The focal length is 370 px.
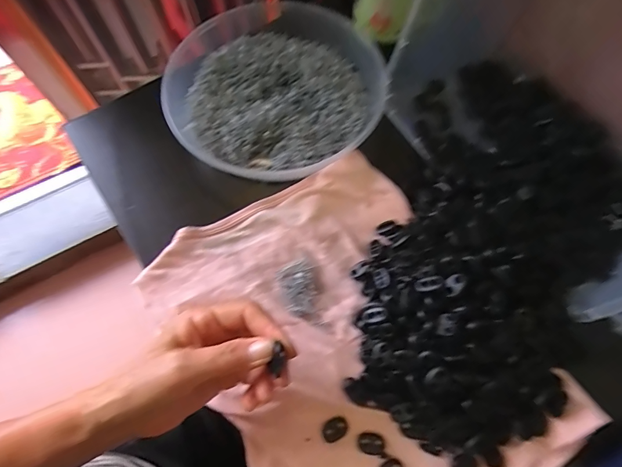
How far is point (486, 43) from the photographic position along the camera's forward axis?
408mm

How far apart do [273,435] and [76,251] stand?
1.064 meters

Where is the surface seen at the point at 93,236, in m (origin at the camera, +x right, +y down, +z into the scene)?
(-0.646, 0.009, 1.099)

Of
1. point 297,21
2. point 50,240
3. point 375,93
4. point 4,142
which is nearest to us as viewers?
point 375,93

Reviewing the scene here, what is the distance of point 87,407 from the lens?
0.248 metres

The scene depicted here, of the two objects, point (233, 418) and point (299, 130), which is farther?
point (299, 130)

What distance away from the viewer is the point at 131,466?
0.356 m

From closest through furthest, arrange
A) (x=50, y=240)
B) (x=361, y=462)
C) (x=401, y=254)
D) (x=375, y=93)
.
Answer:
(x=361, y=462) → (x=401, y=254) → (x=375, y=93) → (x=50, y=240)

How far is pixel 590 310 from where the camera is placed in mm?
303

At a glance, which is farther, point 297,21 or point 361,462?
point 297,21

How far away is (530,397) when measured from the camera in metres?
0.282

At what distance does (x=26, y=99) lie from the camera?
4.745 feet

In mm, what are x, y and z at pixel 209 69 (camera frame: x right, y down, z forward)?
(-119, -192, 435)

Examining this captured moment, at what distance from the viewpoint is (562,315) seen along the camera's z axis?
31.1cm

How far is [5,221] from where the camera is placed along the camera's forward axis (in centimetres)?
112.3

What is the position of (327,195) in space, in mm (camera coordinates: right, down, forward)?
(16, -37, 366)

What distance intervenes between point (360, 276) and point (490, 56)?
0.288m

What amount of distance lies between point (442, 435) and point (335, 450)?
0.270ft

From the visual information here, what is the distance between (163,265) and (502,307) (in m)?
0.290

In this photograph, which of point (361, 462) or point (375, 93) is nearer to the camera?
point (361, 462)

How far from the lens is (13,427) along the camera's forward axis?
0.279 meters

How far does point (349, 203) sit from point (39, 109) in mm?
1555

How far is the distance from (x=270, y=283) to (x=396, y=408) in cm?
14.6
